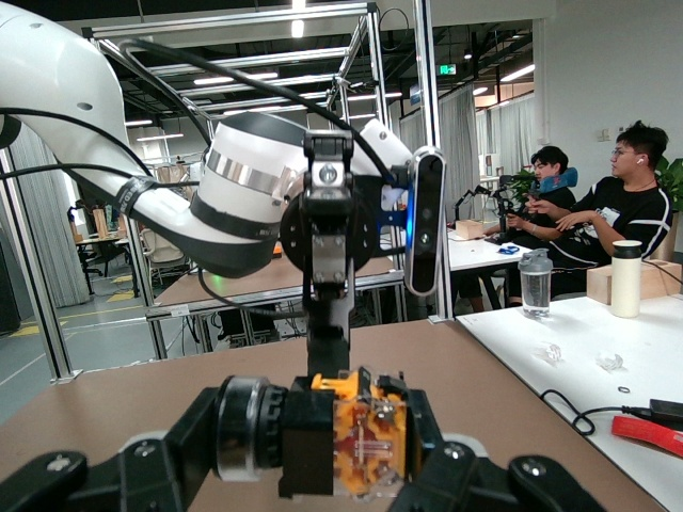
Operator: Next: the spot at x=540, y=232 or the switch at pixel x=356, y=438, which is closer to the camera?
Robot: the switch at pixel x=356, y=438
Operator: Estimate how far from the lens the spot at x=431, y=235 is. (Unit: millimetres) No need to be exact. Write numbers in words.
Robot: three hundred nine millimetres
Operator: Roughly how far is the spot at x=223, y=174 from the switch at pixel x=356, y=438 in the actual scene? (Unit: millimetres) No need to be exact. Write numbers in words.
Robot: two hundred seventy millimetres
